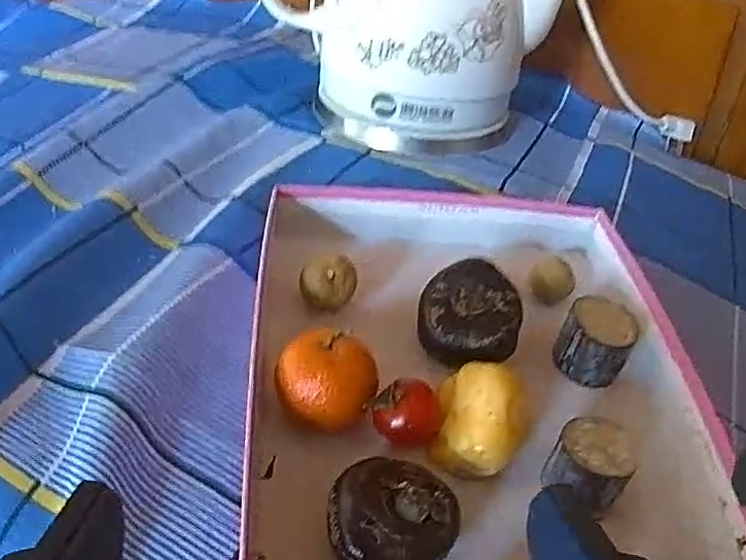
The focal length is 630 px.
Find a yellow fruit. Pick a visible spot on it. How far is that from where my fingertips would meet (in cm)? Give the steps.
Where the fingertips would meet: pixel (323, 482), depth ≈ 13.1 cm
Yellow fruit: pixel (481, 417), depth ≈ 22.5 cm
Ahead = object depth - fingertip depth = 22.5 - 13.1 = 9.4 cm
Right of the fingertips ≈ 5.7 cm
Down from the fingertips ≈ 0.2 cm
Distance = sqrt(ahead^2 + right^2 + down^2) = sqrt(9.4^2 + 5.7^2 + 0.2^2) = 11.0 cm
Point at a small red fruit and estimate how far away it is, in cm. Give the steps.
Pixel: (405, 409)
Edges: (379, 392), (437, 433)
Span in pixels = sqrt((437 - 379)^2 + (433 - 392)^2) = 71 px
Real span ≈ 2.7 cm
Distance from the camera = focal length * real span / span in pixels = 630 * 2.7 / 71 = 24.0 cm
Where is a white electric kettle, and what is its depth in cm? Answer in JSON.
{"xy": [425, 41], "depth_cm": 37.6}
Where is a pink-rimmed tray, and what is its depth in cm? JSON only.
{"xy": [261, 320], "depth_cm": 25.6}
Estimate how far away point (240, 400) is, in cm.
25.8
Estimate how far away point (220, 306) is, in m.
0.290
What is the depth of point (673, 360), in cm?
25.4
